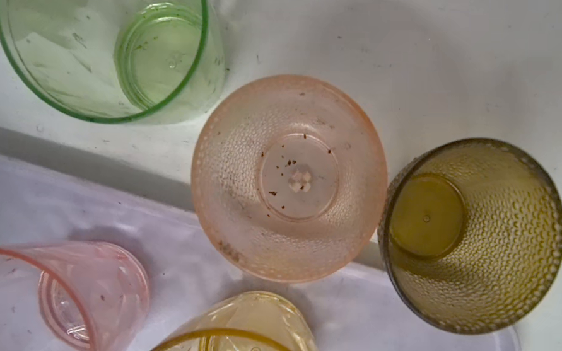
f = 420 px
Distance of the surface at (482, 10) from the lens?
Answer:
23.1cm from the camera.
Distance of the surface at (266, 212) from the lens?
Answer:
23.4cm from the camera.
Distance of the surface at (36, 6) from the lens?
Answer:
18.6cm from the camera.
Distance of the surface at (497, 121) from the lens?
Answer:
23.0cm from the camera.
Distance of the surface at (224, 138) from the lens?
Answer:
18.3cm from the camera.
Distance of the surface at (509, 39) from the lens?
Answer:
22.9cm from the camera.
